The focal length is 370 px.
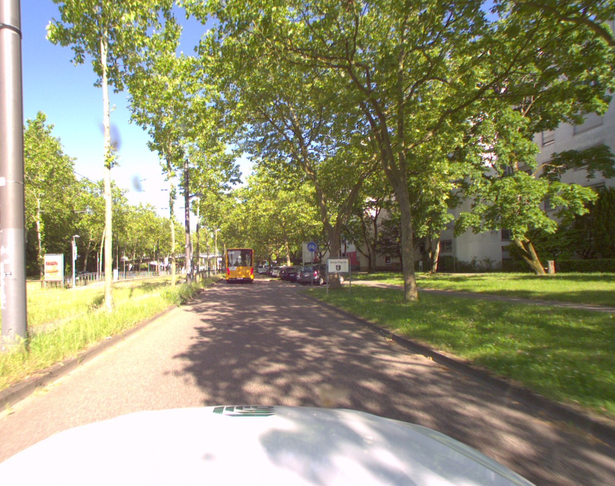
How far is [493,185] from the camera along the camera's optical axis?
23.2 metres

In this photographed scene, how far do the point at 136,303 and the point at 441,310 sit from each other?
27.4ft

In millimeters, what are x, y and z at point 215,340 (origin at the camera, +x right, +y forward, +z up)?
(-1904, 7332, -1952)

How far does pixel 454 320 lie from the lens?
9041 millimetres

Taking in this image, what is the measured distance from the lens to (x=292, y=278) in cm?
3416

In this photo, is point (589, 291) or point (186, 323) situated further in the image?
point (589, 291)

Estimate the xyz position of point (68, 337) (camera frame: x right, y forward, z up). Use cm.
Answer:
(-398, 554, -155)

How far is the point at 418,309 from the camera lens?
427 inches

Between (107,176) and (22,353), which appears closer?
(22,353)

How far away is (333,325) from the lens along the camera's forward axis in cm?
944

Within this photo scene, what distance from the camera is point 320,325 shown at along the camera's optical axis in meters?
9.48

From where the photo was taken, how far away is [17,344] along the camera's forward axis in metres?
4.52

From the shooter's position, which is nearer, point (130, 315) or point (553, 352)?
point (553, 352)

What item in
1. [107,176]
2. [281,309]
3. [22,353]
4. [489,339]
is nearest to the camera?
[22,353]

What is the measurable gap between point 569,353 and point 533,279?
16812 millimetres

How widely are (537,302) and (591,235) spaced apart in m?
21.0

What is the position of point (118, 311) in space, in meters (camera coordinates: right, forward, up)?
(-4.67, 8.43, -1.65)

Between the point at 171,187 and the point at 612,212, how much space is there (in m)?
26.5

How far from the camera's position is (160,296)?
510 inches

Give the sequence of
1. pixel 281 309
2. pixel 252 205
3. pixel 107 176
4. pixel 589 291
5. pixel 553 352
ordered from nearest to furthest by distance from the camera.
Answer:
pixel 553 352
pixel 107 176
pixel 281 309
pixel 589 291
pixel 252 205

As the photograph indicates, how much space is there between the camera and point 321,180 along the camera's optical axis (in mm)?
24685

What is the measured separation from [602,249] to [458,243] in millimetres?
13096

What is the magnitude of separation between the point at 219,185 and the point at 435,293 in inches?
735
